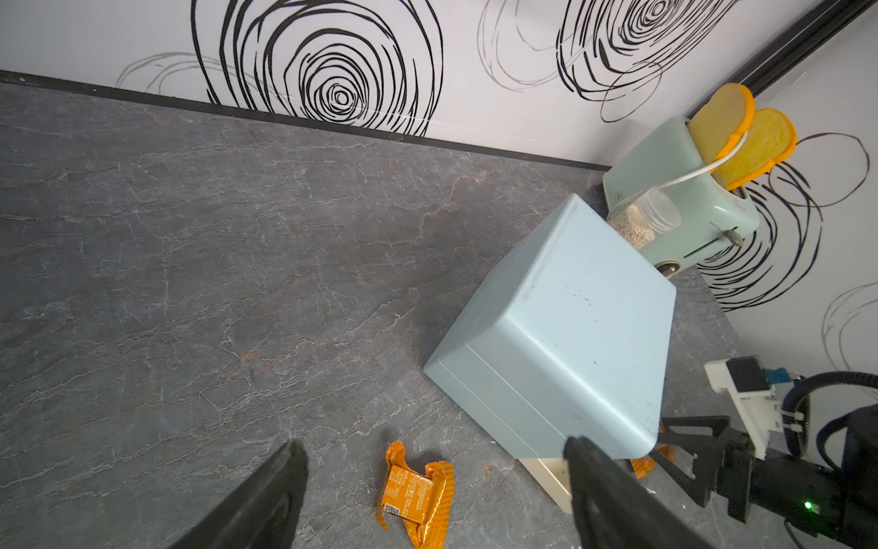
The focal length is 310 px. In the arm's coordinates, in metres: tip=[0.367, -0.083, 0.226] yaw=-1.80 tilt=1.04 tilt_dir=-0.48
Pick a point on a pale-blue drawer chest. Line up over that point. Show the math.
Pale-blue drawer chest: at (561, 333)
Going straight down, the gripper lands at: (341, 461)
Error right in the picture: about 0.118 m
Error up in the picture: about 0.072 m
Picture right, in the arm's axes = (cos(yaw), sin(yaw)) = (cos(-1.80), sin(-1.80)) = (-0.227, -0.974)
Picture up, in the arm's axes = (-sin(yaw), cos(yaw)) = (0.974, -0.227)
Move = error right * picture right + error up * picture up = 0.118 * (-0.227, -0.974) + 0.072 * (0.974, -0.227) = (0.043, -0.131) m
New position = tip + move = (0.367, -0.083) + (0.043, -0.131) = (0.410, -0.214) m
Distance to move = sqrt(0.043^2 + (-0.131)^2) = 0.138 m
Lined up already (within 0.02 m)? 0.138 >= 0.02, so no
